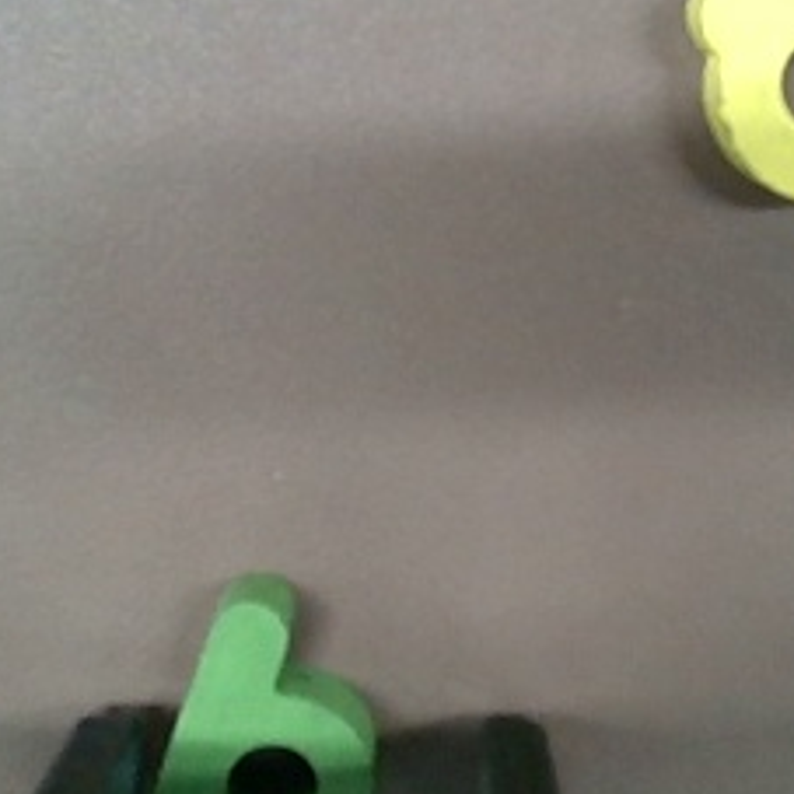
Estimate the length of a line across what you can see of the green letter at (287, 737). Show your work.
Actual size ≈ 2.3 cm
Opposite edges: (182, 699), (376, 769)
Size in the image = √((376 - 182)² + (769 - 699)²) = 206 px
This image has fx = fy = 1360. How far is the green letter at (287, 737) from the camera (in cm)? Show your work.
Distance from the camera = focal length · actual size / size in the image = 1360 · 2.3 / 206 = 15.2 cm
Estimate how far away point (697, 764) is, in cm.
15.6
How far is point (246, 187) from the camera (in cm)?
14.5
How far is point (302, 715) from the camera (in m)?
0.150
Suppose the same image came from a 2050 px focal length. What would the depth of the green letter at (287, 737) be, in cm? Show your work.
Distance from the camera = focal length · actual size / size in the image = 2050 · 2.3 / 206 = 22.9 cm
